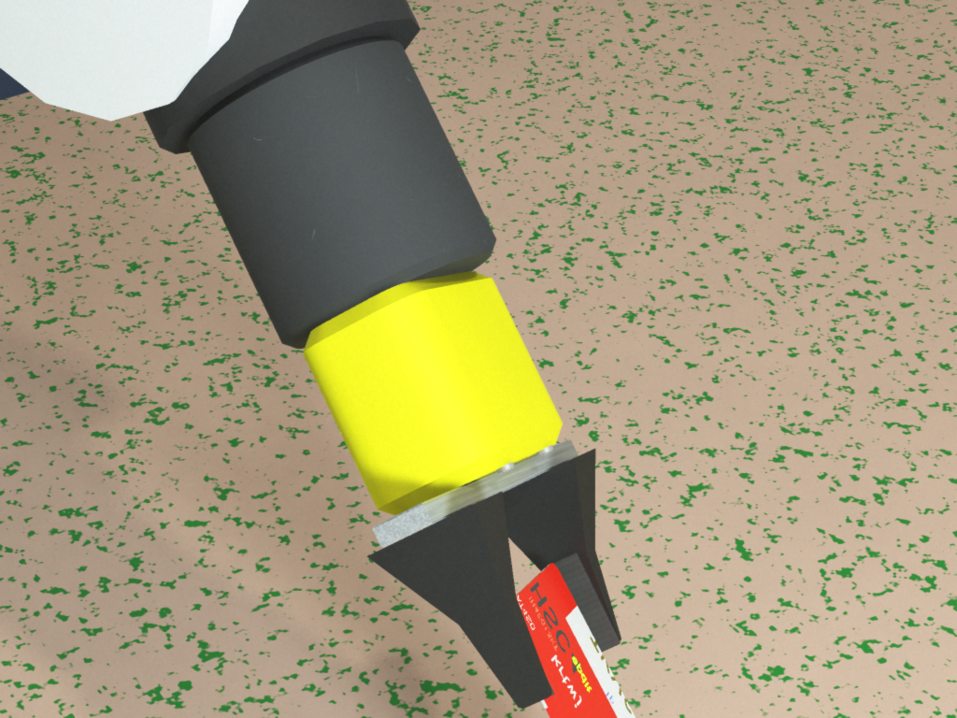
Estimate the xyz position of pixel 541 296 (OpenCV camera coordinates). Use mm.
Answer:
(28, -28, 1000)

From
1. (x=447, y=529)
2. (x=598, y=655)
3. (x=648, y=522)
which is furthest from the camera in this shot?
(x=648, y=522)

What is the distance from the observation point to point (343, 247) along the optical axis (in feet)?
1.95

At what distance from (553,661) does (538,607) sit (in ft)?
0.05

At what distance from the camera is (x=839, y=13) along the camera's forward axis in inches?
49.65

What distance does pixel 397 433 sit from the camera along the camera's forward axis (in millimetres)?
590

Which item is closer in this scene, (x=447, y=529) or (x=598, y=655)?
(x=447, y=529)

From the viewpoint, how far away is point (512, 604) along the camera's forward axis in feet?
1.92

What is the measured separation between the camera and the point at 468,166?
1107mm

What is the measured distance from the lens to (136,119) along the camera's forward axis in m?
1.15

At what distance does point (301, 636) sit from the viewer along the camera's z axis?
0.80 m

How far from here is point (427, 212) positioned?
1.968 ft

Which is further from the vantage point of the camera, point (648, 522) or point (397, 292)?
point (648, 522)

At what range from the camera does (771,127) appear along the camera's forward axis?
1141mm

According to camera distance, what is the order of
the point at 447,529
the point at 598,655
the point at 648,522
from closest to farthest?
the point at 447,529 → the point at 598,655 → the point at 648,522

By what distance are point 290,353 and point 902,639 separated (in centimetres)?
30.4

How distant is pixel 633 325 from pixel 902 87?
0.939 ft

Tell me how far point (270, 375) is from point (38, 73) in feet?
1.11

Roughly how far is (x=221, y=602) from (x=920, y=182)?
450 millimetres

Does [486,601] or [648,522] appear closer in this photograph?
[486,601]

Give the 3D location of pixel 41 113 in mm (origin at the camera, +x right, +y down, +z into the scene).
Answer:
(-229, -129, 1160)

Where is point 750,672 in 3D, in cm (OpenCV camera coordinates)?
(9.6, 11.1, 78.3)
